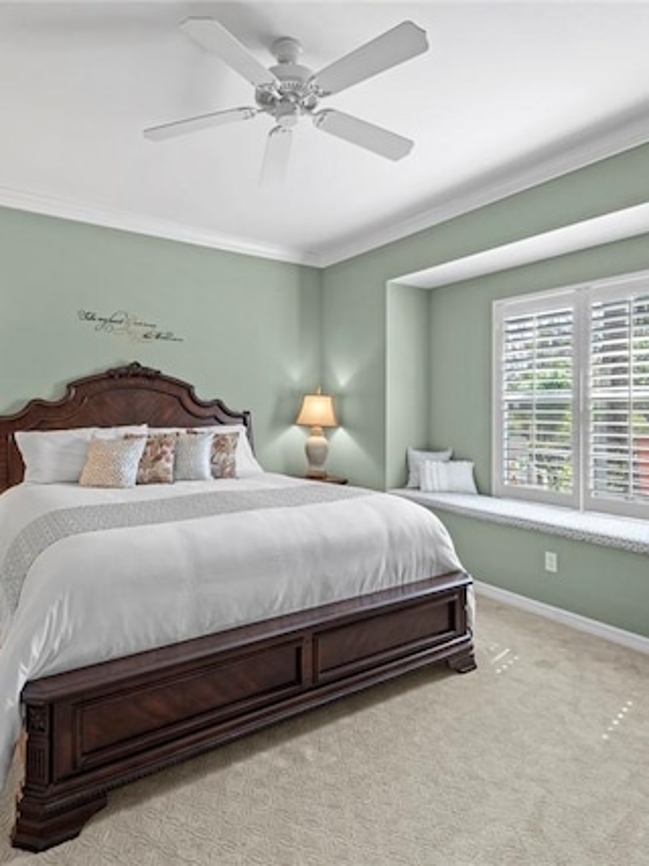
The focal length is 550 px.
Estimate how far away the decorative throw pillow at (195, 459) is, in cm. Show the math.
Endpoints: (193, 430), (193, 481)
Actual size ≈ 35.1 cm
Apparent size = 481 - 430 = 51 px
Depth = focal length * actual size / apparent size = 550 * 35.1 / 51 = 378.5 cm
